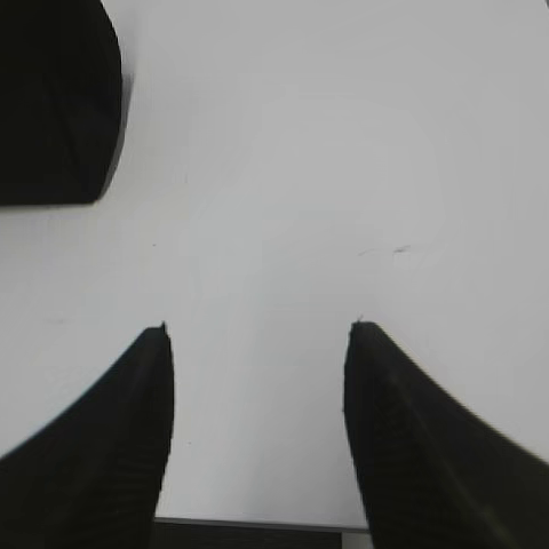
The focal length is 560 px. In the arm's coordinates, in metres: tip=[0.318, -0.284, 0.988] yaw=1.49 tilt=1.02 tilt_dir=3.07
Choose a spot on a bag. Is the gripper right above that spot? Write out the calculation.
Bag: pixel (13, 103)
Spot straight below the gripper: (262, 524)
Gap right in the picture ≈ -0.144 m
Gap up in the picture ≈ 0.216 m
Picture right, in the arm's axes = (cos(yaw), sin(yaw)) = (cos(1.49), sin(1.49)) = (0.081, 0.997)
Picture up, in the arm's axes = (-sin(yaw), cos(yaw)) = (-0.997, 0.081)
Move = gap right * picture right + gap up * picture up = -0.144 * (0.081, 0.997) + 0.216 * (-0.997, 0.081) = (-0.227, -0.126) m
Goal = tip + move = (0.318, -0.284) + (-0.227, -0.126) = (0.091, -0.410) m
Distance to move = sqrt((-0.227)^2 + (-0.126)^2) = 0.260 m
Lined up (within 0.02 m)? 0.260 >= 0.02, so no
